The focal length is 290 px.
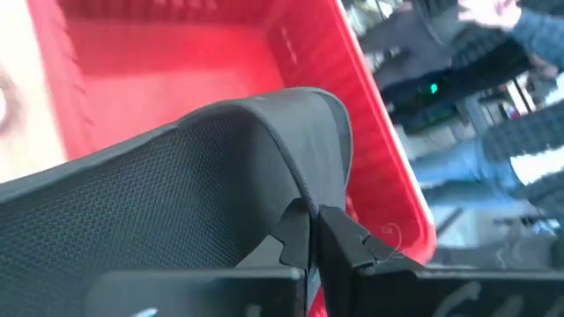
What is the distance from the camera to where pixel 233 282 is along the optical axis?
0.035 m

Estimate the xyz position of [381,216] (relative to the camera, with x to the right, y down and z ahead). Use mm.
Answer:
(179, 101, 519)

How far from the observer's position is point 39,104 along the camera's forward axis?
1.326 ft

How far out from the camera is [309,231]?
0.080m

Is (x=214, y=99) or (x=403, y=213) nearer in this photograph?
(x=403, y=213)

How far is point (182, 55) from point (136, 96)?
13.0 centimetres

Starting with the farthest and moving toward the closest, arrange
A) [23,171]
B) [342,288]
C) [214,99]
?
1. [214,99]
2. [23,171]
3. [342,288]

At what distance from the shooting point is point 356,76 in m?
0.495

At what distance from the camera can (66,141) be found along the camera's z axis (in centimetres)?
24.2

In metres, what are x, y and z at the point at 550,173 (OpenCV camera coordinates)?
(1.096, 0.054, 1.158)

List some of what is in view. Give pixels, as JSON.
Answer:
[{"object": "black slide", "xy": [295, 190]}]

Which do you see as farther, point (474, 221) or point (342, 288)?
point (474, 221)

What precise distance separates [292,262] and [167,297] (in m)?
0.030

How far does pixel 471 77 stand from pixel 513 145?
25.57 inches

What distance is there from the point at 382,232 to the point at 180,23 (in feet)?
1.814

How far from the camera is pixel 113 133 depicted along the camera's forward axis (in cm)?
43.9

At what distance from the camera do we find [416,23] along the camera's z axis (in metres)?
1.494

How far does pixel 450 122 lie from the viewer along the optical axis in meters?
2.584
